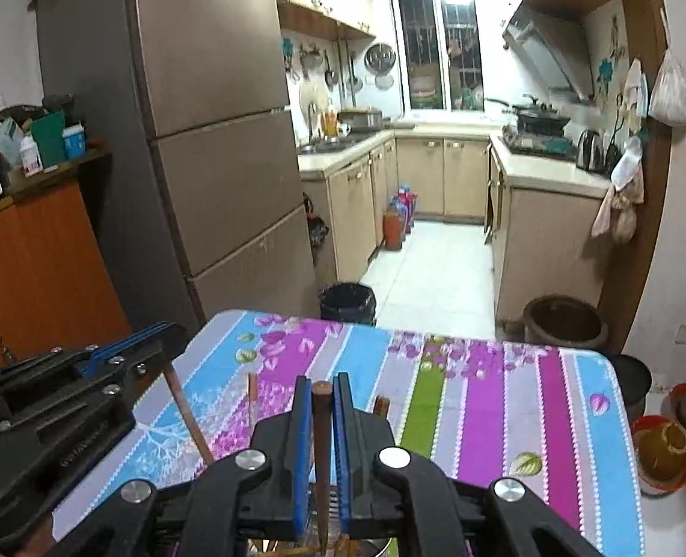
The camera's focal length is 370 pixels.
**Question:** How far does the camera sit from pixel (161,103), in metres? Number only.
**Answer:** 0.68

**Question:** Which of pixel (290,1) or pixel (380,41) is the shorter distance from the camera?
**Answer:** pixel (290,1)

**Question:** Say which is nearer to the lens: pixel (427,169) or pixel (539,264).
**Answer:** pixel (539,264)

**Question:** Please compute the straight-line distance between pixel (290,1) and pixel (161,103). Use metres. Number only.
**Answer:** 1.26

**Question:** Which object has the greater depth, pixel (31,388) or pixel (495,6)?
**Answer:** pixel (495,6)

